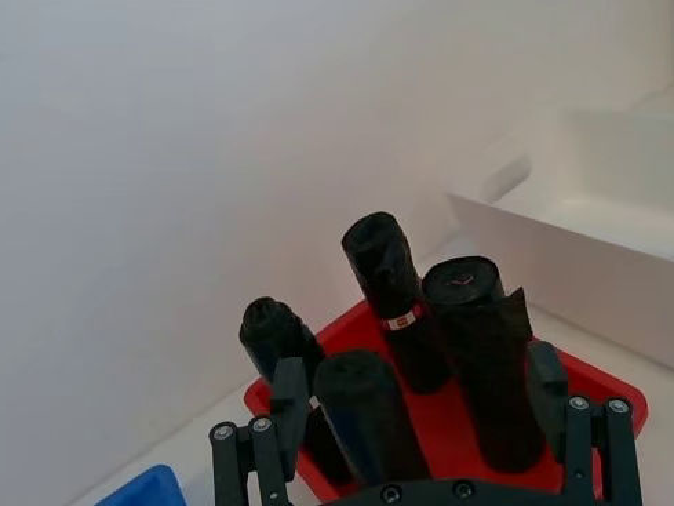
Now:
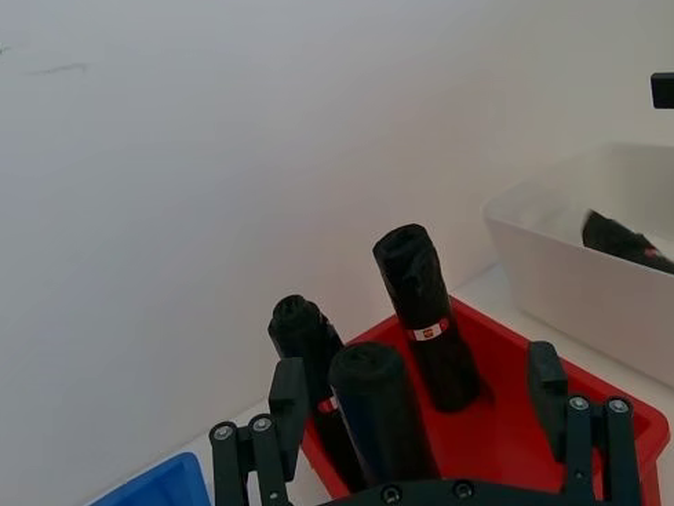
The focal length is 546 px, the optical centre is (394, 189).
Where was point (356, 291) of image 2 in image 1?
[320, 275]
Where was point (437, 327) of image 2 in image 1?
[411, 315]
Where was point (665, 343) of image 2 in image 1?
[633, 314]
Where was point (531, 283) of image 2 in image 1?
[498, 257]
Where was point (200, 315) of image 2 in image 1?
[159, 315]
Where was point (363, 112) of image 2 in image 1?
[317, 90]
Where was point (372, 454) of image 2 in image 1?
[363, 463]
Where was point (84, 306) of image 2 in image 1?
[30, 320]
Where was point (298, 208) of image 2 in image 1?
[255, 196]
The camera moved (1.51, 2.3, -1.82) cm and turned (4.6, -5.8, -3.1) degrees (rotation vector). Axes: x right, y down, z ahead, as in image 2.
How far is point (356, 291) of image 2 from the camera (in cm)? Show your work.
Match in image 1: (320, 275)
Lens distortion: small
Corrected for the turn = (320, 275) rotated by (-4.6, 5.8, 3.1) degrees = (369, 317)
Shift in y = 317 - 291 = 26 px
Pixels from centre = 317 - 189 = 128 px
Depth = (focal length × move down - pixels from centre × move ahead) / shift = (546 × 2.3 - 128 × (-1.82)) / 26 = (1255.8 - (-232.96)) / 26 = 1488.76 / 26 = 57.3 cm
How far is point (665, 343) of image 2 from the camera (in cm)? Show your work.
Match in image 1: (633, 314)
Lens distortion: small
Corrected for the turn = (633, 314) rotated by (-4.6, 5.8, 3.1) degrees = (700, 384)
Shift in y = 384 - 343 = 41 px
Pixels from centre = 384 - 189 = 195 px
Depth = (focal length × move down - pixels from centre × move ahead) / shift = (546 × 2.3 - 195 × (-1.82)) / 41 = (1255.8 - (-354.9)) / 41 = 1610.7 / 41 = 39.3 cm
